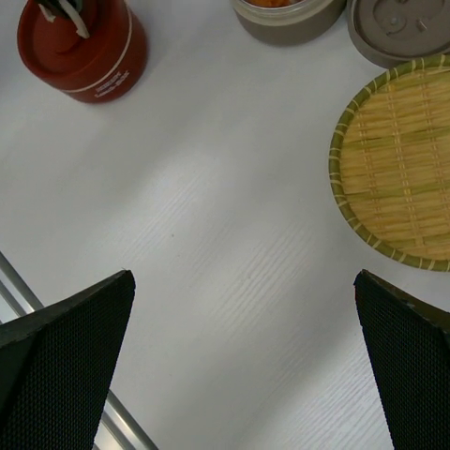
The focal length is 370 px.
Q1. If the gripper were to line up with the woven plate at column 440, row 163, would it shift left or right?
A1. right

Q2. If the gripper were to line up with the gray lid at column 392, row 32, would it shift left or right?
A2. right

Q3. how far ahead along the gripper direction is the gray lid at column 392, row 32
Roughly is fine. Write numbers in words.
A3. twenty-seven centimetres

